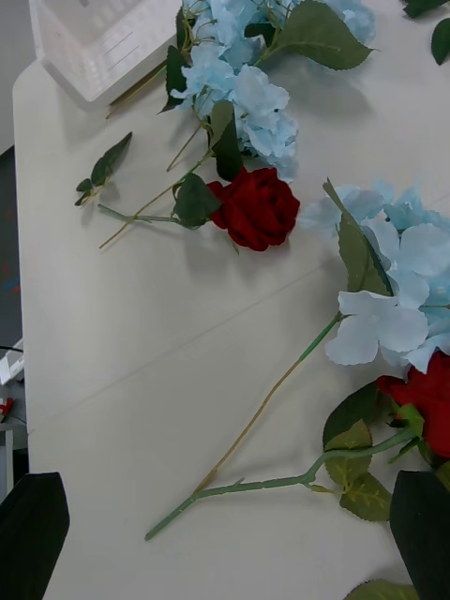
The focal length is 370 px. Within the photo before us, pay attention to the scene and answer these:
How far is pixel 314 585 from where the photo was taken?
0.259 m

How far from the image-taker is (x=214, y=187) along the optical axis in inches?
14.34

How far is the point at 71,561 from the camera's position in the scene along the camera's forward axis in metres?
0.351

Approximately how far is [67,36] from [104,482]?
794 millimetres

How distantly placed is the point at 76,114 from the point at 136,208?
0.328 metres

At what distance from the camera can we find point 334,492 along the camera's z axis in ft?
0.892

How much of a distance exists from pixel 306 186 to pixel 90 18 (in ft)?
2.077

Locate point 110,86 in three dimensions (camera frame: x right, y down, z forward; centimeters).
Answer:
(-17.5, -34.1, 58.0)

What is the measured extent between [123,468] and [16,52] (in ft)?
8.613

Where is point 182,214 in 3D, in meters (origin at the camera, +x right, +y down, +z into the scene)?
(-0.037, -0.085, 0.361)

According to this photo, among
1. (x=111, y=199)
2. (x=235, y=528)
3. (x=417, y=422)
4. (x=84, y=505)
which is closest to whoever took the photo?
(x=417, y=422)

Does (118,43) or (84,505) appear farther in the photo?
(118,43)

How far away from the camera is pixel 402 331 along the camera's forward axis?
0.730 feet

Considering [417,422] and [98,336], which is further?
[98,336]

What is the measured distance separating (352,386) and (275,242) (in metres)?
0.150

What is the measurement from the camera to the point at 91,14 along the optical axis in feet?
2.311

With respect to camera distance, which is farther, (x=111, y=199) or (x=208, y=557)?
(x=111, y=199)

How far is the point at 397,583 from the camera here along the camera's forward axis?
0.240 m

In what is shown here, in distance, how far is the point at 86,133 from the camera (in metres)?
0.640

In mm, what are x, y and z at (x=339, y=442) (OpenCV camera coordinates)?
(83, 98, 253)

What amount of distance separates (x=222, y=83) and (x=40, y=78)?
0.659m

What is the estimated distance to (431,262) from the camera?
21.3cm

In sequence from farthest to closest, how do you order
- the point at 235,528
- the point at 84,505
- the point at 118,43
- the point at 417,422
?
the point at 118,43
the point at 84,505
the point at 235,528
the point at 417,422
